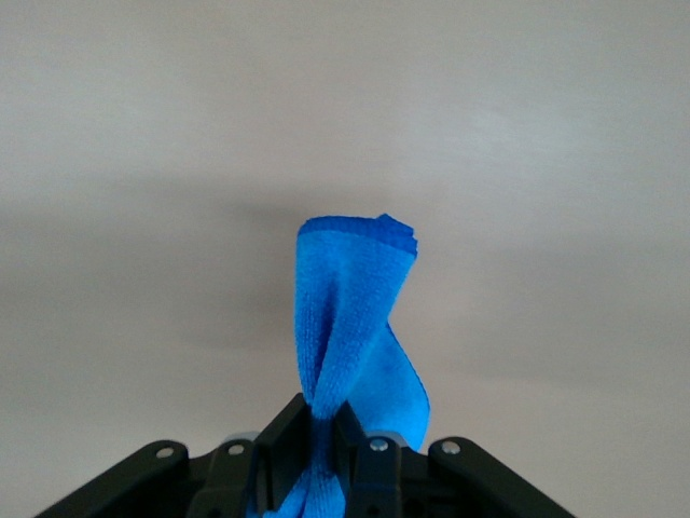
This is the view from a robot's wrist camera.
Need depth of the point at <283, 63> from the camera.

40.2 centimetres

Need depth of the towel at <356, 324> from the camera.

14.1 centimetres

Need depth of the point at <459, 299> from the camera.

43.4 centimetres

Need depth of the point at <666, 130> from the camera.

38.0 centimetres

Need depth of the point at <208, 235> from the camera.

44.8 centimetres

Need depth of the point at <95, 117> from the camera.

43.4 centimetres

